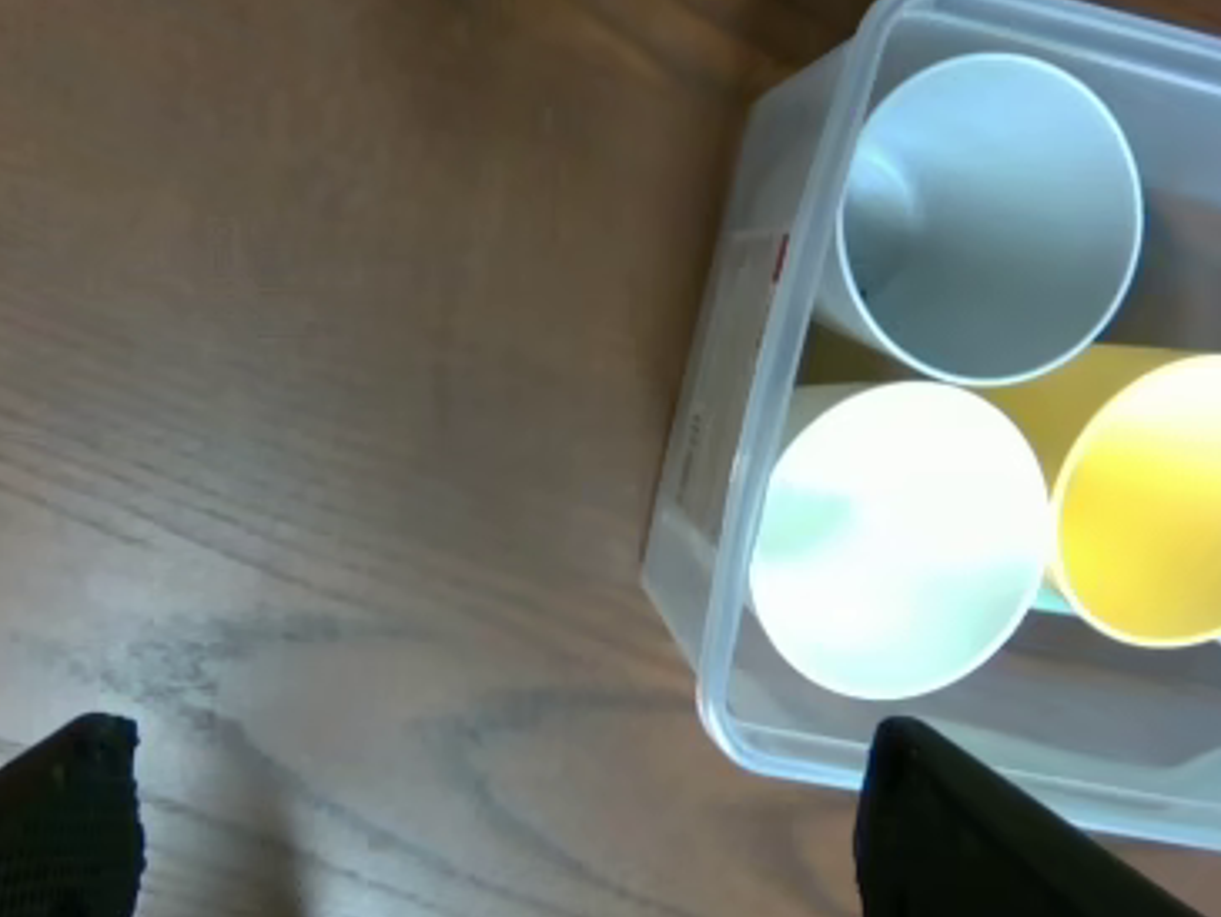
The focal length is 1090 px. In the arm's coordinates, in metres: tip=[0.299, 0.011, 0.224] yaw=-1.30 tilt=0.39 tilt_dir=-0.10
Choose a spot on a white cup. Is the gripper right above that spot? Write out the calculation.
White cup: pixel (901, 550)
Spot straight below the gripper: (371, 427)
Offset right in the picture ≈ 0.124 m
Offset up in the picture ≈ -0.020 m
Picture right, in the arm's axes = (cos(yaw), sin(yaw)) = (cos(-1.30), sin(-1.30)) = (0.267, -0.964)
Picture up, in the arm's axes = (-sin(yaw), cos(yaw)) = (0.964, 0.267)
Move = offset right × picture right + offset up × picture up = 0.124 × (0.267, -0.964) + (-0.020) × (0.964, 0.267) = (0.014, -0.125) m
Target = tip + move = (0.299, 0.011) + (0.014, -0.125) = (0.313, -0.114) m
Length of the move = √(0.014² + (-0.125)²) = 0.126 m
Lined up (within 0.02 m)? 0.126 ≥ 0.02, so no
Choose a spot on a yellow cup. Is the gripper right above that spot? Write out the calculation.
Yellow cup: pixel (1179, 436)
Spot straight below the gripper: (371, 427)
Offset right in the picture ≈ 0.203 m
Offset up in the picture ≈ 0.006 m
Picture right, in the arm's axes = (cos(yaw), sin(yaw)) = (cos(-1.30), sin(-1.30)) = (0.267, -0.964)
Picture up, in the arm's axes = (-sin(yaw), cos(yaw)) = (0.964, 0.267)
Move = offset right × picture right + offset up × picture up = 0.203 × (0.267, -0.964) + 0.006 × (0.964, 0.267) = (0.060, -0.194) m
Target = tip + move = (0.299, 0.011) + (0.060, -0.194) = (0.359, -0.183) m
Length of the move = √(0.060² + (-0.194)²) = 0.203 m
Lined up (within 0.02 m)? 0.203 ≥ 0.02, so no
